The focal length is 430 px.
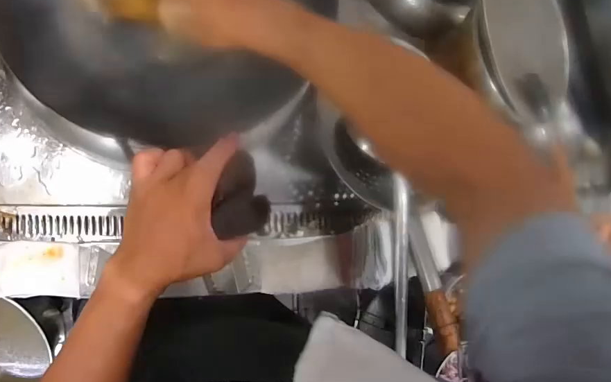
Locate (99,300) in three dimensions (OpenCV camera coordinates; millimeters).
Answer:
(-184, 105, 352)

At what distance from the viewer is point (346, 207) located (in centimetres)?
72.2

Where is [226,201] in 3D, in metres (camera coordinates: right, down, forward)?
(-0.068, 0.009, 0.366)

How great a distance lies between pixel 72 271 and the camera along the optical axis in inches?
19.99

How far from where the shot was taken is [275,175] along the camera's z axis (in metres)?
0.686

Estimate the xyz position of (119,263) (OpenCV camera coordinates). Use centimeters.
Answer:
(-16.6, 6.8, 35.8)

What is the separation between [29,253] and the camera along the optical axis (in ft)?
1.586

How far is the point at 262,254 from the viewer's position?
0.611m

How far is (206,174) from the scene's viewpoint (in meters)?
0.355

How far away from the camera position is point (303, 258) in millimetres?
628

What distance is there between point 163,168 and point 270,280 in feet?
0.953

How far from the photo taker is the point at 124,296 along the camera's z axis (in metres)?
0.349

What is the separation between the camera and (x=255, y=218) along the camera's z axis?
383 millimetres
